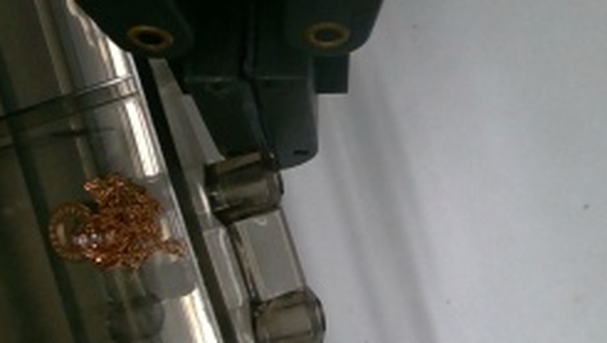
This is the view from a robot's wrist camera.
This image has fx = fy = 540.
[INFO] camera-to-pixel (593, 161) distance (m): 0.135
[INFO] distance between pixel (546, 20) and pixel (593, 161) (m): 0.038
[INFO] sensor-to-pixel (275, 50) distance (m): 0.078
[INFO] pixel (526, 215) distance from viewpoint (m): 0.139
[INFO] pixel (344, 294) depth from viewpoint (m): 0.146
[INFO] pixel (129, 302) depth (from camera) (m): 0.117
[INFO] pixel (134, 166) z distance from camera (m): 0.114
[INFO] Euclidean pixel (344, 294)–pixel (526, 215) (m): 0.053
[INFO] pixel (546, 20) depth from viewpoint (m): 0.132
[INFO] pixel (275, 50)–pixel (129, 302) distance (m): 0.069
